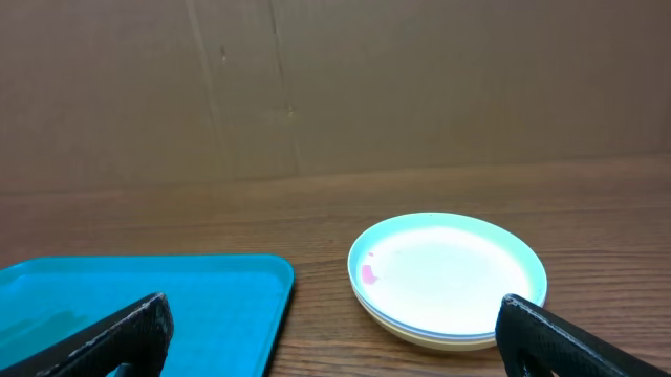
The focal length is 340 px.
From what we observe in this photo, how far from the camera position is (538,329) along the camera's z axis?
76mm

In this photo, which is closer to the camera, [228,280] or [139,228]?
[228,280]

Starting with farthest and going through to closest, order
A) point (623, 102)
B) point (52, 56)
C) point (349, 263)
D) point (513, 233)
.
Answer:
1. point (52, 56)
2. point (623, 102)
3. point (513, 233)
4. point (349, 263)

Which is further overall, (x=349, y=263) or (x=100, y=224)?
(x=100, y=224)

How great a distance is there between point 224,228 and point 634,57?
672 millimetres

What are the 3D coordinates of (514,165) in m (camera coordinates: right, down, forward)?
(0.311, -0.036, 0.579)

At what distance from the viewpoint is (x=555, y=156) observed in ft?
1.919

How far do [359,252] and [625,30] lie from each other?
0.521 meters

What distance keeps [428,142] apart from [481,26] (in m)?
0.198

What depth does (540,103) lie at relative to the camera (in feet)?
1.816

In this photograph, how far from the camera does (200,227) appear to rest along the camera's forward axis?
52.1 centimetres

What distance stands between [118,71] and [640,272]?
81.0cm

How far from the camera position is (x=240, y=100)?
614 mm

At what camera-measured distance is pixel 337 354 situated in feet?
0.953

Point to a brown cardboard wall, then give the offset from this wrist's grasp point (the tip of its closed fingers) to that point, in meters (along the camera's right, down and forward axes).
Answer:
(314, 85), offset (-0.032, -0.211, 0.493)

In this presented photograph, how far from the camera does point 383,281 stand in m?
0.346

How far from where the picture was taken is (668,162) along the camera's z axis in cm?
52.5

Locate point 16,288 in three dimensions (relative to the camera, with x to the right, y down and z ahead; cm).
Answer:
(-40.3, 12.9, 43.0)
